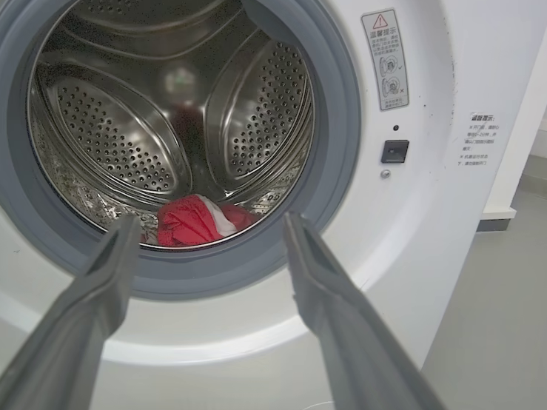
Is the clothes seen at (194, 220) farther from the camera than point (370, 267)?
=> Yes
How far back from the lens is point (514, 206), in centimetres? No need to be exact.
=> Looking through the camera, point (514, 206) is about 139cm away.
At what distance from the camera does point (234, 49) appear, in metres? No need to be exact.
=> Seen from the camera, point (234, 49) lies at a depth of 0.65m.
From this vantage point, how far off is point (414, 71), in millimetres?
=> Relative to the camera, point (414, 71) sits at a depth of 328mm.
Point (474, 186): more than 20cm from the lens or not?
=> Yes
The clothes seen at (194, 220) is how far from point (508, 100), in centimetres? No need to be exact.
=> The direct distance between point (508, 100) and the clothes seen at (194, 220) works out to 37cm.
